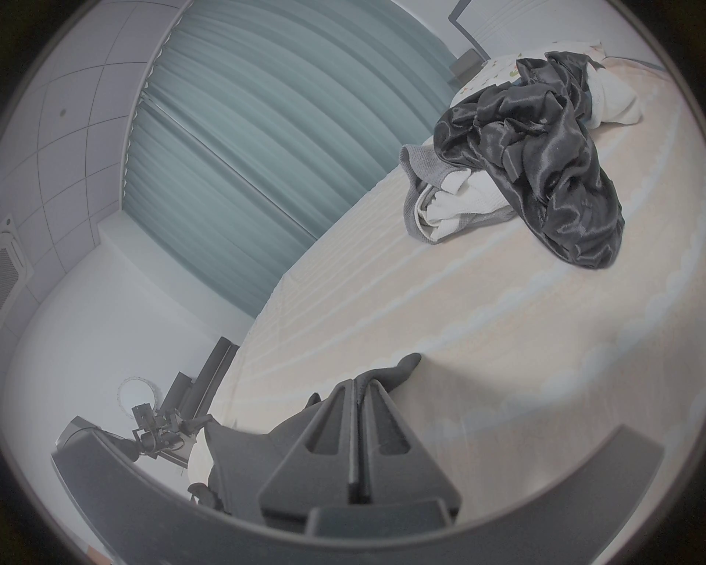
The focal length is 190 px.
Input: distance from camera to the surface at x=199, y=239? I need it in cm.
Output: Its depth is about 164.5 centimetres.
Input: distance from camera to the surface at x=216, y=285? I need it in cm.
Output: Its depth is about 203.7 centimetres.
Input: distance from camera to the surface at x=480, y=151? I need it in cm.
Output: Its depth is about 13.9 centimetres.
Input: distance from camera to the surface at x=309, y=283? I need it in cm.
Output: Its depth is about 66.5 centimetres.
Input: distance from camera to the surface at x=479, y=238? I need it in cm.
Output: Its depth is about 19.5 centimetres.
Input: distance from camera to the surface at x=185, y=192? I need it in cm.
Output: Its depth is about 133.2 centimetres.
